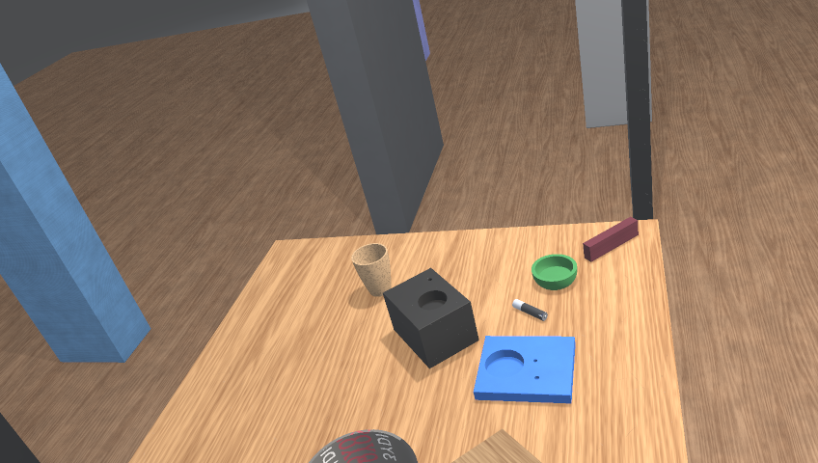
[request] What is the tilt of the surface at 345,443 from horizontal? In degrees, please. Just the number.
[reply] 89
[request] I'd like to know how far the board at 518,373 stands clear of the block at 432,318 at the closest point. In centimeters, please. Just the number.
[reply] 1.1
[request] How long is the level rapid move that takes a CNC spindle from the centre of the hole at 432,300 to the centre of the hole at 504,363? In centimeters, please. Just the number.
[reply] 9.4
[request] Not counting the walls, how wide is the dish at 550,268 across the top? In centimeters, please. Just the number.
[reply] 4.5
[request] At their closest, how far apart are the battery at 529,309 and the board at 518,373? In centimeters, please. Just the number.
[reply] 3.4
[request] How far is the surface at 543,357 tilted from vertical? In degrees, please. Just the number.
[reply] 90
